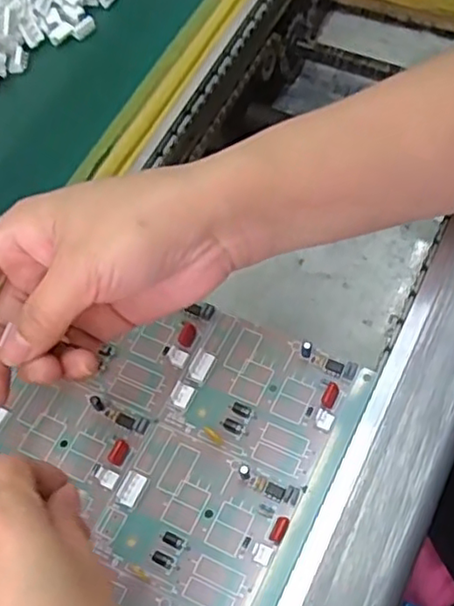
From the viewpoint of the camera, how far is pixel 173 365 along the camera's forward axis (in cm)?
34.1

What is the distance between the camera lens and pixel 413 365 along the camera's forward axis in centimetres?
32.0

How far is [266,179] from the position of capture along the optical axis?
278 mm

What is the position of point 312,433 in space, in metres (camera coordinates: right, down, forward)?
(0.044, 0.067, 0.317)

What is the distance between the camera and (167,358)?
345 mm

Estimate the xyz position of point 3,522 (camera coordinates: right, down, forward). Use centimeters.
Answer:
(-7.4, 7.3, 20.7)

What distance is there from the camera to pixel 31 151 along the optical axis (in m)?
0.425

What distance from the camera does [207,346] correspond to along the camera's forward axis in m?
0.346

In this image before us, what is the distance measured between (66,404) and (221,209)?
139 mm

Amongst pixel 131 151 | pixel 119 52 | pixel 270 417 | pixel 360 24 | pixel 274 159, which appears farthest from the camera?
pixel 360 24

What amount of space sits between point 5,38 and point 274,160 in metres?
0.249

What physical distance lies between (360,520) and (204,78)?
0.303m

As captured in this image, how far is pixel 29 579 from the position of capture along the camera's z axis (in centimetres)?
19.6

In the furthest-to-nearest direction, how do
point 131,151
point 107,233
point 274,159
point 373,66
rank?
point 373,66, point 131,151, point 274,159, point 107,233

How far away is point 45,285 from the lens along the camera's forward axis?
0.855 feet

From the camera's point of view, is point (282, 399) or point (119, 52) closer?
point (282, 399)

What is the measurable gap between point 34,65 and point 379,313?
0.941 feet

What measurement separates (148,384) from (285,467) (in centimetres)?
8.5

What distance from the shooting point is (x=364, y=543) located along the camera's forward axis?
277 millimetres

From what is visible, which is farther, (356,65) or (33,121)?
(356,65)

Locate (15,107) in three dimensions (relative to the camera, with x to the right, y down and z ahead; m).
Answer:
(-0.135, -0.123, 0.438)

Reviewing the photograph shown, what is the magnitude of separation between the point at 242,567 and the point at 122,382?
0.380 feet
